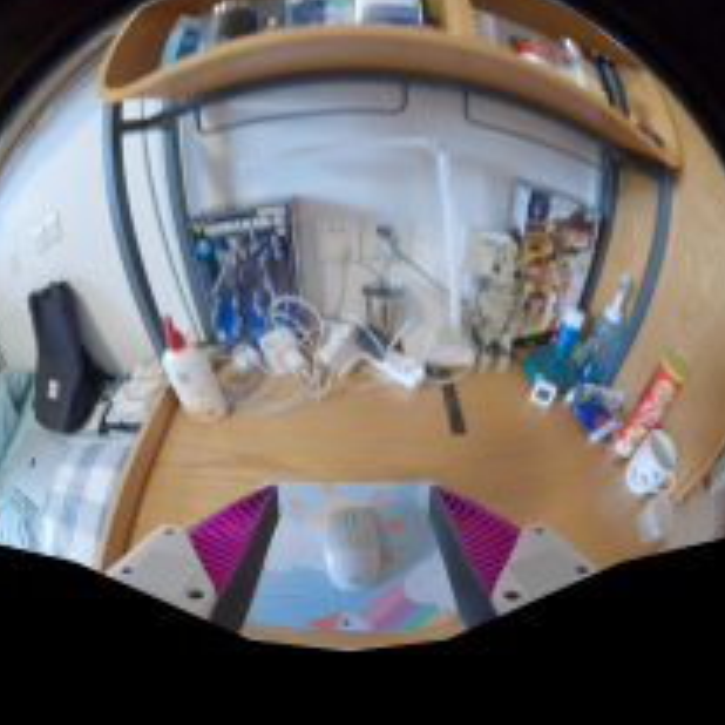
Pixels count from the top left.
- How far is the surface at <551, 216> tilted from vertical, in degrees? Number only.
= 0
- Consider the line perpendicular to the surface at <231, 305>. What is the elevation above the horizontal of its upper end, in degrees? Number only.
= 0
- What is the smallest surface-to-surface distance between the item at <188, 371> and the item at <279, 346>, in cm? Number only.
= 11
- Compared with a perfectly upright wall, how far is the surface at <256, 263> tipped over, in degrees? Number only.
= 0
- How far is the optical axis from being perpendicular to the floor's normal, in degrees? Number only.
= 40
